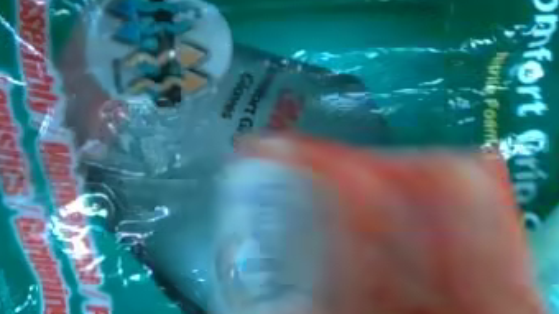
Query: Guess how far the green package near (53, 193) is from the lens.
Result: about 137mm
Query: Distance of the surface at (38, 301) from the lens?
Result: about 147mm
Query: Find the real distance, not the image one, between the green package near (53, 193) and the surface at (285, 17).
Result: about 70mm
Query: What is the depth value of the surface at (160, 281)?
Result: about 149mm
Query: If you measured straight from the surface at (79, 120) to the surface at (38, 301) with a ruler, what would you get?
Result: about 50mm
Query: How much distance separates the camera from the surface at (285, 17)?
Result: about 133mm
